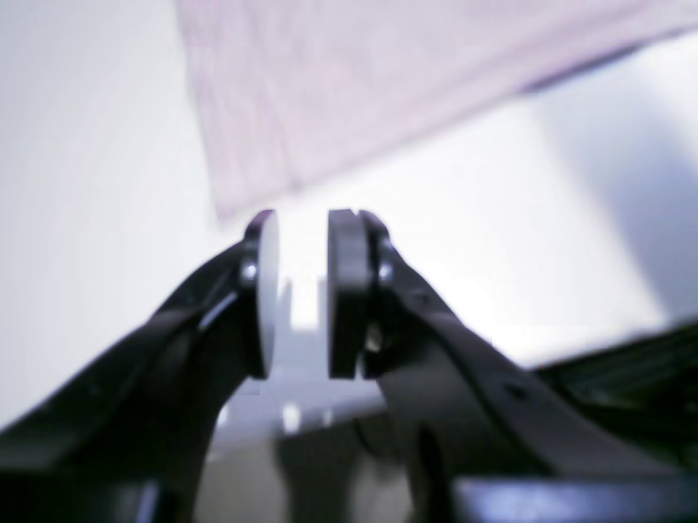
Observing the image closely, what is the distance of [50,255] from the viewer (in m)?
0.265

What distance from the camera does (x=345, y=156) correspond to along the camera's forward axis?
251mm

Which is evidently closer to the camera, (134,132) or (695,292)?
(695,292)

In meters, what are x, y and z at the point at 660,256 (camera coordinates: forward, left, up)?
(0.208, -0.153, 0.003)

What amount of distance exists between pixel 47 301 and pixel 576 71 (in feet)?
1.207

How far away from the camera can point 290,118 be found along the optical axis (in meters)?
0.264

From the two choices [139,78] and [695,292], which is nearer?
[695,292]

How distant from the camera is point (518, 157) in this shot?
232mm

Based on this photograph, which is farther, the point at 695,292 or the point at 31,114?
the point at 31,114

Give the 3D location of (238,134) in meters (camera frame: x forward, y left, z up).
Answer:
(0.268, 0.076, 0.087)

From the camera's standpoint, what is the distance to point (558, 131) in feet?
0.763

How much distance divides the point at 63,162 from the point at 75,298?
0.112 metres

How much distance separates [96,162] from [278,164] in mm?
146

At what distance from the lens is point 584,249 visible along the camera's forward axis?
214mm

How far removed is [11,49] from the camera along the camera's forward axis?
32.9 centimetres

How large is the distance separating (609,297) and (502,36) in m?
0.167

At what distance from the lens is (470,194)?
0.232m

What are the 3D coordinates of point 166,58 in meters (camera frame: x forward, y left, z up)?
(0.296, 0.142, 0.158)

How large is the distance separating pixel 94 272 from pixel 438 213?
9.09 inches

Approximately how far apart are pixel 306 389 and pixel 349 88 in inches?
7.55

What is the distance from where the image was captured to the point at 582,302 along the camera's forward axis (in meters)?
0.208
